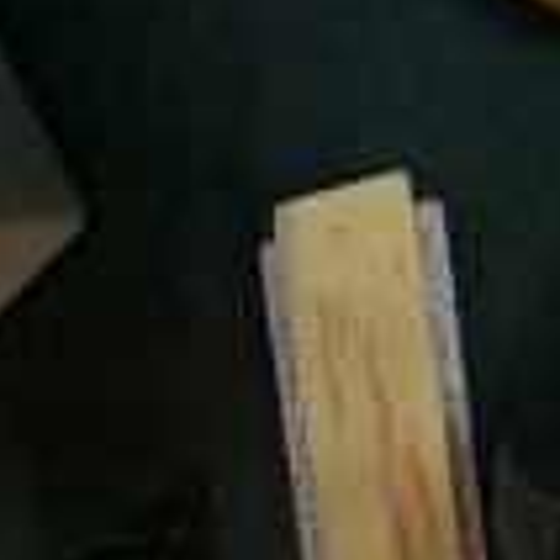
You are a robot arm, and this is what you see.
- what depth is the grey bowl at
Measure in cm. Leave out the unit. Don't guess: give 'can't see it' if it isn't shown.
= can't see it
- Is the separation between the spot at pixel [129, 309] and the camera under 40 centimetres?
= Yes
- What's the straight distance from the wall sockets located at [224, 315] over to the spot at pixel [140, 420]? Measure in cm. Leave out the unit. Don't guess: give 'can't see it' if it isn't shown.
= can't see it
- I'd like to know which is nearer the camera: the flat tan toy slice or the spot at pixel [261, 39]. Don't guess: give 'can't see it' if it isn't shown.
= flat tan toy slice
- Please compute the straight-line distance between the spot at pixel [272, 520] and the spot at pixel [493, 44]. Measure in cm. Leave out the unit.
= 9.0
